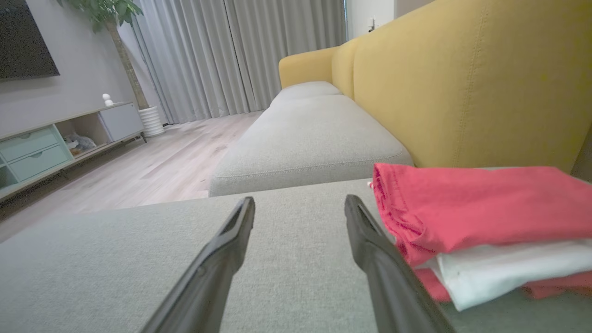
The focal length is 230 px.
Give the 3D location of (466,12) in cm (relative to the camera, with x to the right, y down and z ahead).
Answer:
(31.7, -32.3, 40.6)

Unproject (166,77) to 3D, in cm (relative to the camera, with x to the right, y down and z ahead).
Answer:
(-193.2, -159.8, 334.0)

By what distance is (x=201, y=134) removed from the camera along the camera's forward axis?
2659 millimetres

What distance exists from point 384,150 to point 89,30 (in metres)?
3.505

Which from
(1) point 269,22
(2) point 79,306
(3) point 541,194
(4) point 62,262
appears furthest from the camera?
(1) point 269,22

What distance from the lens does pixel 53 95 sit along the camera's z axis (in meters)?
1.994

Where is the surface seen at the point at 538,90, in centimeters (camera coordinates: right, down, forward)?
(44.2, -17.3, 39.3)

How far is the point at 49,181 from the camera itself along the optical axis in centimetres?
195.8

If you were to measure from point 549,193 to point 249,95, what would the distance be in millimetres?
3637

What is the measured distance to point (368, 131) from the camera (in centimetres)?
68.3

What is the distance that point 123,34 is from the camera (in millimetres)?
2913

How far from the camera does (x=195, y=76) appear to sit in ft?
10.909

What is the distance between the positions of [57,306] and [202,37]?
12.312 feet

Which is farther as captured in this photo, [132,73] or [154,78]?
[154,78]

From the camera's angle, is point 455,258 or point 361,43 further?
point 361,43

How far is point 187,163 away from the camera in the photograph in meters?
1.792

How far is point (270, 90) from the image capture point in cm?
338.9

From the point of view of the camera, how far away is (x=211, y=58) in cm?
321.9

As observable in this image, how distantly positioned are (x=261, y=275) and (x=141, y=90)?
3.489 metres

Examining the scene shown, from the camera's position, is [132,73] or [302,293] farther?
[132,73]

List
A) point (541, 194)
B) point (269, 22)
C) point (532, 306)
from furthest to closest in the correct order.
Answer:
point (269, 22) → point (541, 194) → point (532, 306)

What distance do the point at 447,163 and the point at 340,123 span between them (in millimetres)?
361

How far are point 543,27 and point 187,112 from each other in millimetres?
3942
